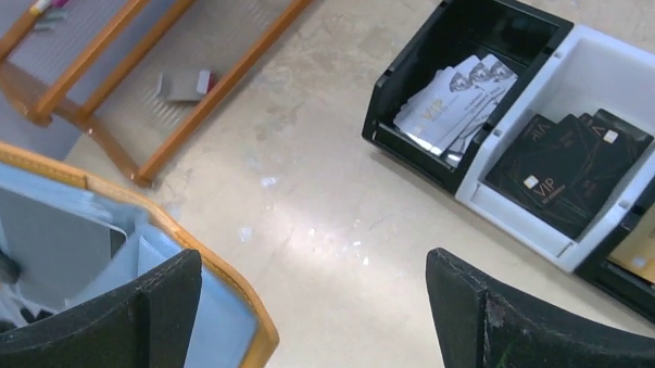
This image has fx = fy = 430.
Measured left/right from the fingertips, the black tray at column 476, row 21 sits 0.171 m to the right.
